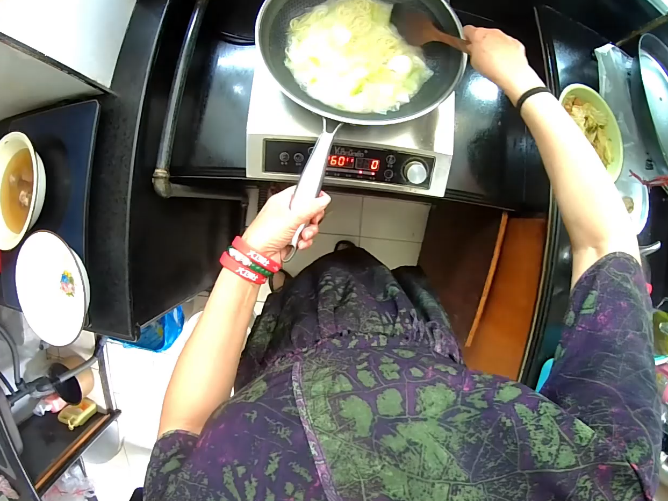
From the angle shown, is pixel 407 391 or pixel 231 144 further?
pixel 231 144

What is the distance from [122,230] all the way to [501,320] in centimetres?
80.3

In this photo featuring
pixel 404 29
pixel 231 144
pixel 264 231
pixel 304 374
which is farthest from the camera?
pixel 231 144

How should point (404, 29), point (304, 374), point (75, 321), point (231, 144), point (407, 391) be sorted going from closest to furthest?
point (407, 391), point (304, 374), point (75, 321), point (404, 29), point (231, 144)

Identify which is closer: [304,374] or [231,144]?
[304,374]

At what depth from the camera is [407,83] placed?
0.50m

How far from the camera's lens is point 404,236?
1357 mm

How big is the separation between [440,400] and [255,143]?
473mm

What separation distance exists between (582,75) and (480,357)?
0.72 metres

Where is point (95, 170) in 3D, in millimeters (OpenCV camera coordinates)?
(-436, -153, 480)

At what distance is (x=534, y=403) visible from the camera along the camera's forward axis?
16.9 centimetres

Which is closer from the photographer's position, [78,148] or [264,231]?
[264,231]

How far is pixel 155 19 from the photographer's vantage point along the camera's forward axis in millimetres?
449

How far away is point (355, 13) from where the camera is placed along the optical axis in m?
0.49

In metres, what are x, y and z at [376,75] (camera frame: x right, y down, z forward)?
(0.074, -0.294, 0.497)

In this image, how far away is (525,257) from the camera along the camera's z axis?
646 mm

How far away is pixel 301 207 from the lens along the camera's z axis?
402 millimetres

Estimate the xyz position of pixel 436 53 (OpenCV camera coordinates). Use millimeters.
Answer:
(179, -340, 479)

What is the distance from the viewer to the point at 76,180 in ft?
1.45

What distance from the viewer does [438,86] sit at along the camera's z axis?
1.622ft

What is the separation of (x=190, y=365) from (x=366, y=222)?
108.1 centimetres

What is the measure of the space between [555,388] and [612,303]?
84 mm

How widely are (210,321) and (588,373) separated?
36.9 cm
